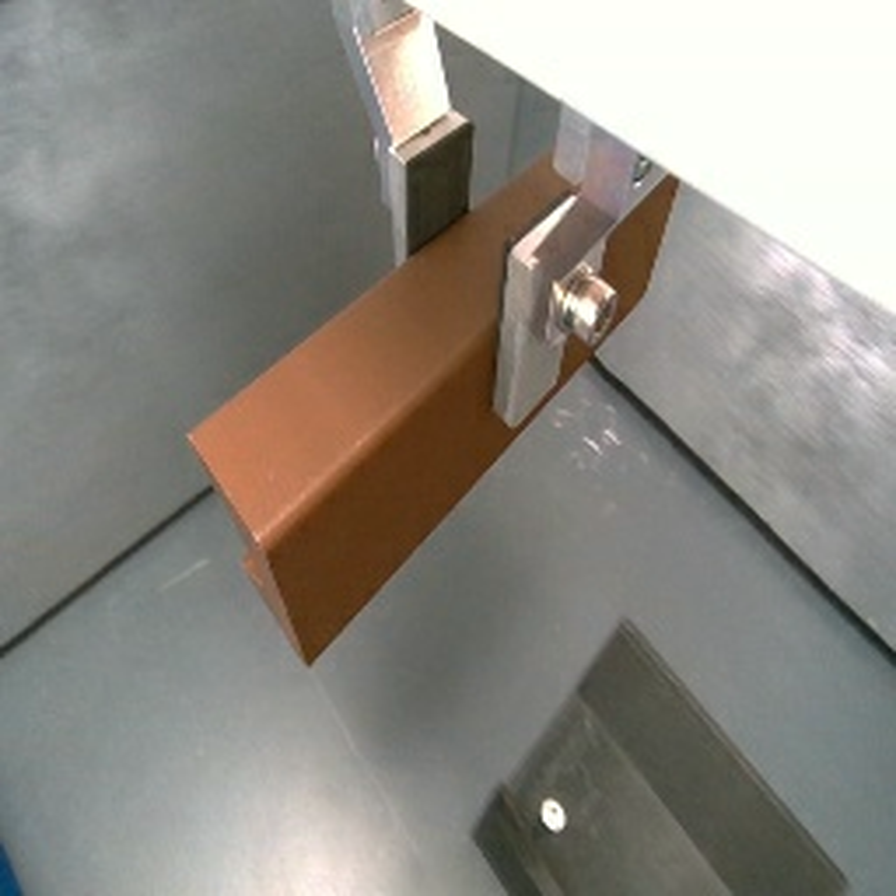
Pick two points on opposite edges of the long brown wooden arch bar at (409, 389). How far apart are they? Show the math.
Actual size ≈ 5.4 cm
Edges: (347, 311), (478, 475)
Size in the image = √((478 - 347)² + (475 - 311)²) = 210 px
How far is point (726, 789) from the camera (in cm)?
25.0
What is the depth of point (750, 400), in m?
0.341
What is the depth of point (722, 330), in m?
0.350
